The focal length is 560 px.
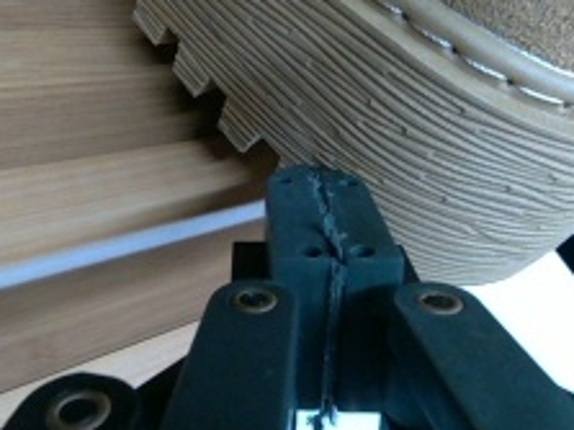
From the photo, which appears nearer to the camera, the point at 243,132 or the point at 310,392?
the point at 310,392

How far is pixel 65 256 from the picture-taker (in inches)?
4.02

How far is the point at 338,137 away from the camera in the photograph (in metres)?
0.113

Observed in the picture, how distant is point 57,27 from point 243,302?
97mm

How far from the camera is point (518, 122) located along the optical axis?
0.095 meters

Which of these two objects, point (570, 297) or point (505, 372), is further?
point (570, 297)

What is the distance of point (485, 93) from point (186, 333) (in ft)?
0.805

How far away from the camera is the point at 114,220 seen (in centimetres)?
11.0

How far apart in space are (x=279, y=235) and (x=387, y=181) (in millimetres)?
34

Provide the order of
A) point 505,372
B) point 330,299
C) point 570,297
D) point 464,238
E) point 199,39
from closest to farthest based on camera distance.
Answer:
1. point 505,372
2. point 330,299
3. point 464,238
4. point 199,39
5. point 570,297

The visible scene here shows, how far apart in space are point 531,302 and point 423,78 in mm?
430

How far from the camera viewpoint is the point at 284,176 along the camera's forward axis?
0.362 feet

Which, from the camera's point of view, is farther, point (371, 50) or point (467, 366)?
point (371, 50)

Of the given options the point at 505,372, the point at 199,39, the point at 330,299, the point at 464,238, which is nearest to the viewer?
the point at 505,372

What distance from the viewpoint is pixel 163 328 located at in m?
0.302

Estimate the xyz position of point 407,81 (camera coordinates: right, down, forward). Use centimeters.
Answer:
(2.1, -2.3, 9.5)

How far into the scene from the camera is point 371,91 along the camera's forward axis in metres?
0.100

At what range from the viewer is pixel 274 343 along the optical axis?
0.215 feet

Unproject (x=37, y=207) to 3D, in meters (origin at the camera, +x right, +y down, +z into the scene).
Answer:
(-0.047, -0.001, 0.104)

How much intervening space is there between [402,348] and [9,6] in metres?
0.120

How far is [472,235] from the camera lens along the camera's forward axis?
0.116 m

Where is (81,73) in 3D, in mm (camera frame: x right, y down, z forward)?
(-49, -34, 129)

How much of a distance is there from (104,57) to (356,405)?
101mm
